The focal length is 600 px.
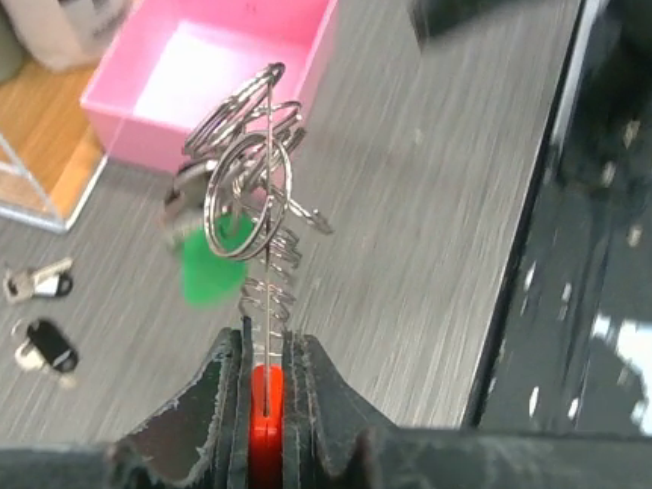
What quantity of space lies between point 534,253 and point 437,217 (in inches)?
3.05

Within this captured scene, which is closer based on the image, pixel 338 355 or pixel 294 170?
pixel 338 355

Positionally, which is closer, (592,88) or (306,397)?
(306,397)

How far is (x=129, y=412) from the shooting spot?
1.291 feet

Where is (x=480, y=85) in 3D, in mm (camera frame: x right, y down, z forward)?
(134, -139, 536)

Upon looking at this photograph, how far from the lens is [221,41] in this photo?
0.54 meters

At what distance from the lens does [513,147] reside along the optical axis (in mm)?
508

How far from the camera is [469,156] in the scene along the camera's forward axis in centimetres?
50.2

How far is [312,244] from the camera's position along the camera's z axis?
0.46 meters

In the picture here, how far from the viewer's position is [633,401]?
41.5 cm

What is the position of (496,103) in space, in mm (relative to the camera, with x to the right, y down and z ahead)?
(147, -121, 529)

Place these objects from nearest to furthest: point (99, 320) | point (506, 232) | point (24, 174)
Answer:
1. point (24, 174)
2. point (99, 320)
3. point (506, 232)

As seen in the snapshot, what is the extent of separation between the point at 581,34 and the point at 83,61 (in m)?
0.45

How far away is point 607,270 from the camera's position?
1.505ft

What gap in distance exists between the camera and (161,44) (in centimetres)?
52.0

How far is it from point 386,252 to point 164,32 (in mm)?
274

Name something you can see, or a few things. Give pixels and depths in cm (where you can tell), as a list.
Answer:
- keyring (251, 177)
- green tag (201, 264)
- counter (433, 205): 47.9 cm

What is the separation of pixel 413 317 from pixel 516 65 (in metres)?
0.26
